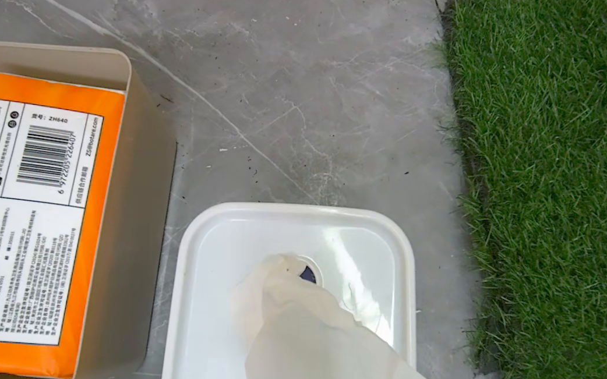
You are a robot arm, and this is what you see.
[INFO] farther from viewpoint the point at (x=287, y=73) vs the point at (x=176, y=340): point at (x=287, y=73)
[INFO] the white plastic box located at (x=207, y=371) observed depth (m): 0.19
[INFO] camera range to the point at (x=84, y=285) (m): 0.20
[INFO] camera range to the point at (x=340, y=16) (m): 0.36
